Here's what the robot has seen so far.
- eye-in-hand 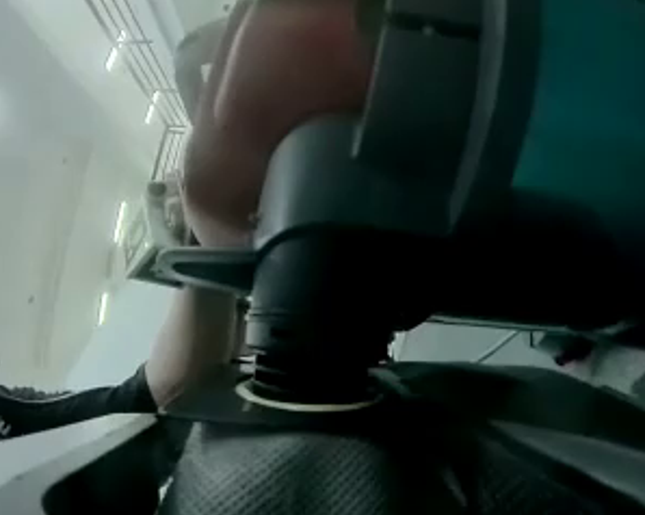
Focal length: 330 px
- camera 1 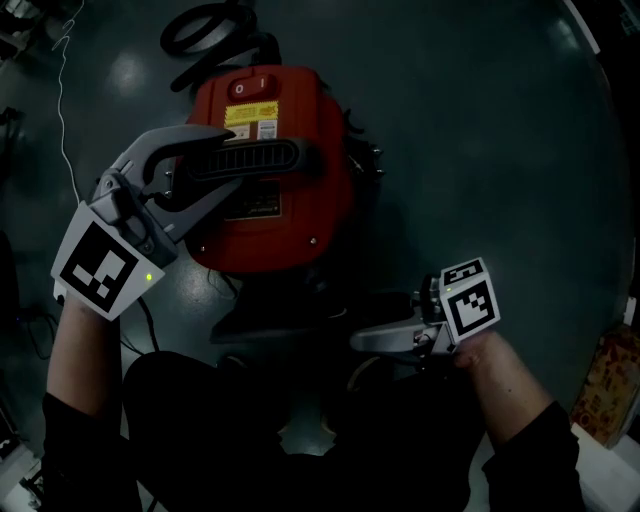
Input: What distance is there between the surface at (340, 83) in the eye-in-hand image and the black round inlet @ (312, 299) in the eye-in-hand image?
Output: Straight line: 0.09 m.
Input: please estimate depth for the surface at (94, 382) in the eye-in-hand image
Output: 3.74 m, roughly.
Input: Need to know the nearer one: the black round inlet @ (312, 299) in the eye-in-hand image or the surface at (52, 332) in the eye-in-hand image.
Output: The black round inlet @ (312, 299) in the eye-in-hand image is closer.
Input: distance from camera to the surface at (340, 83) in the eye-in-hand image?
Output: The depth is 0.13 m.
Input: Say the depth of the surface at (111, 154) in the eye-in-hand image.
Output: 6.81 m from the camera.
